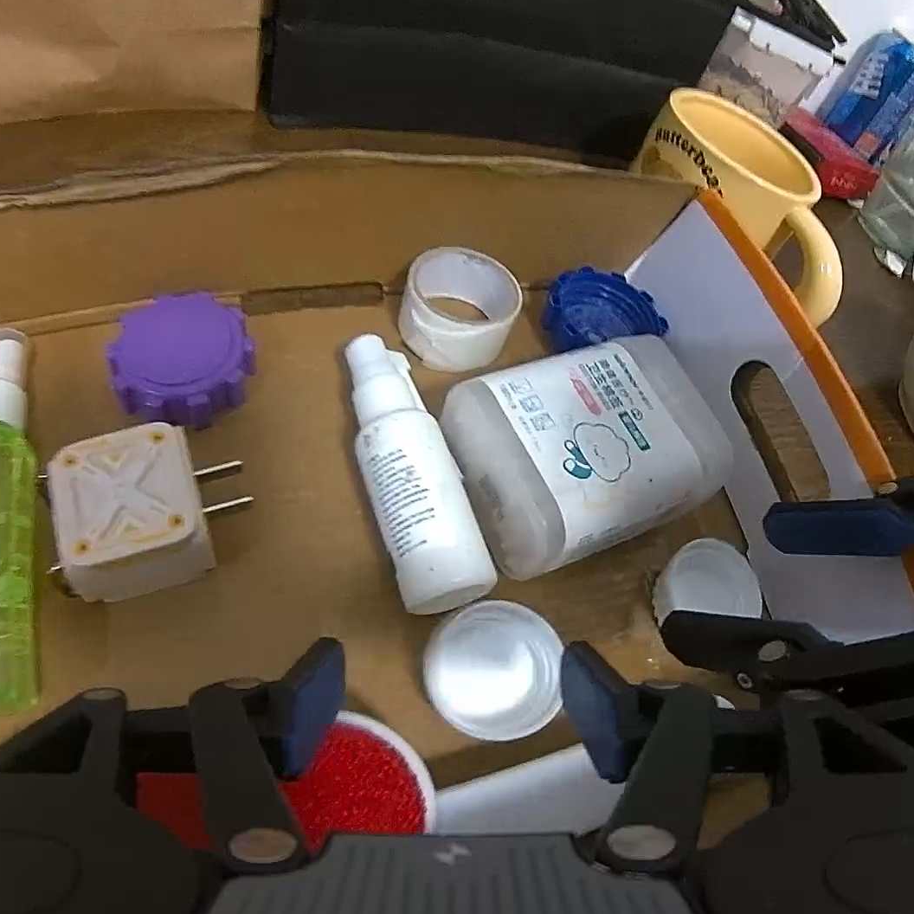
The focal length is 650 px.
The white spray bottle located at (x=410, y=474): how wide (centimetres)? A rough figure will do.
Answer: 3 cm
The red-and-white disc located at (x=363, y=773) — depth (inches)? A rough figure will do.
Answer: 6 in
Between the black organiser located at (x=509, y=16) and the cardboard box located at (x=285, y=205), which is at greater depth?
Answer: The black organiser
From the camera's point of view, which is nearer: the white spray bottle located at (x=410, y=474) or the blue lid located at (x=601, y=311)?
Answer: The white spray bottle
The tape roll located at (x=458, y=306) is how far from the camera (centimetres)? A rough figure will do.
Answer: 25 cm
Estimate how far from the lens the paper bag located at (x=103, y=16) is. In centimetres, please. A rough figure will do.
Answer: 24 cm
